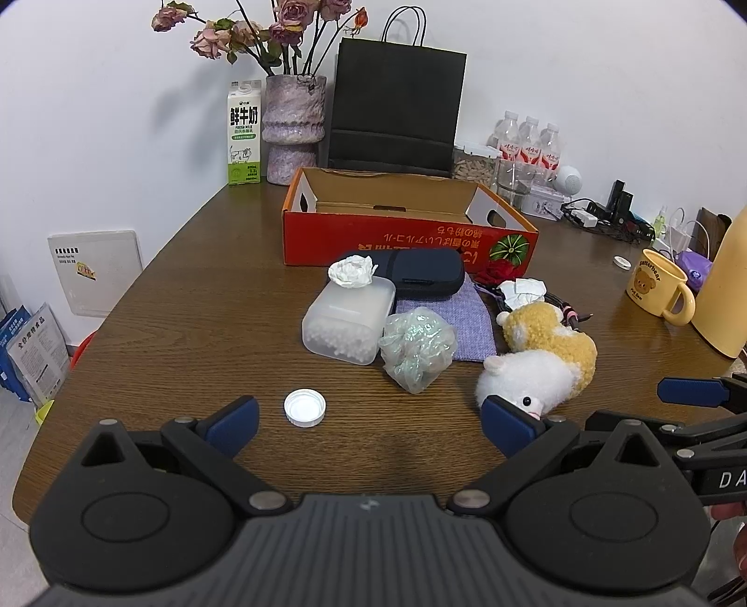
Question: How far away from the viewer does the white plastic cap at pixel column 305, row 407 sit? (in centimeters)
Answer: 24.7 cm

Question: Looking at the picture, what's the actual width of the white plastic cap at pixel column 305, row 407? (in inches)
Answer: 1.2 in

